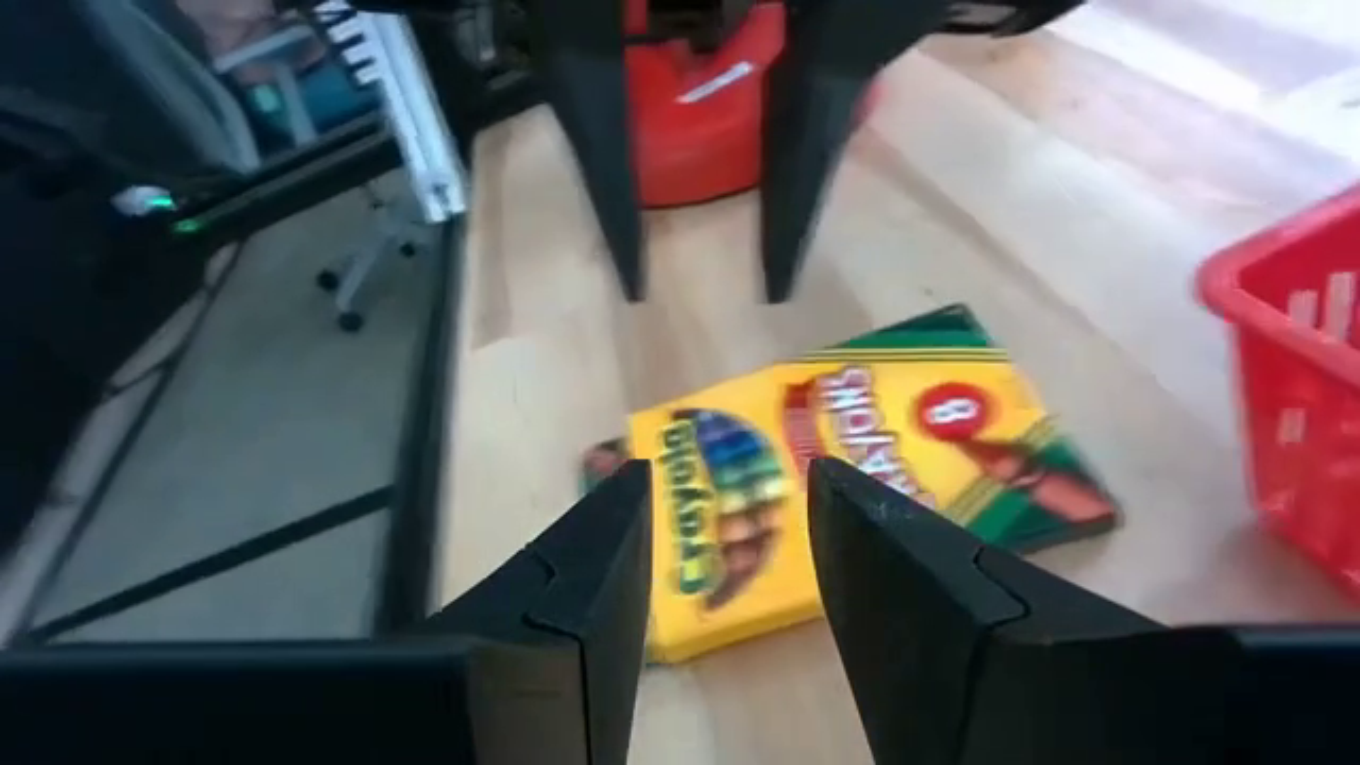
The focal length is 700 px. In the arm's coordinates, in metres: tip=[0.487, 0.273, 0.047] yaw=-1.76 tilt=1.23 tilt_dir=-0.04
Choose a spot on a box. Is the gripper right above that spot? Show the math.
Box: pixel (908, 402)
Spot straight below the gripper: (830, 652)
Gap right in the picture ≈ 0.031 m
Gap up in the picture ≈ 0.057 m
Picture right, in the arm's axes = (cos(yaw), sin(yaw)) = (cos(-1.76), sin(-1.76)) = (-0.188, -0.982)
Picture up, in the arm's axes = (-sin(yaw), cos(yaw)) = (0.982, -0.188)
Move = gap right × picture right + gap up × picture up = 0.031 × (-0.188, -0.982) + 0.057 × (0.982, -0.188) = (0.050, -0.041) m
Target = tip + move = (0.487, 0.273) + (0.050, -0.041) = (0.537, 0.232) m
Distance to move = √(0.050² + (-0.041)²) = 0.065 m
Lined up (within 0.02 m)? 0.065 ≥ 0.02, so no
